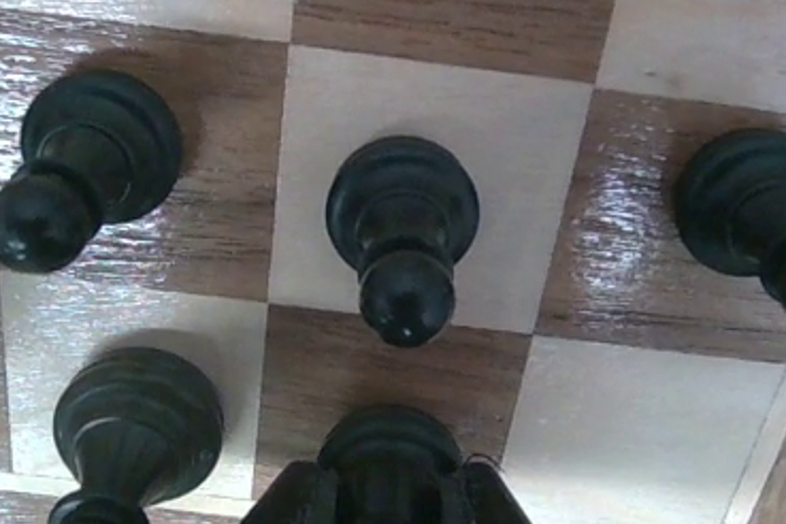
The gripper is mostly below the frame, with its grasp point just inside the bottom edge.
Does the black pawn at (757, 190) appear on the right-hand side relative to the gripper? yep
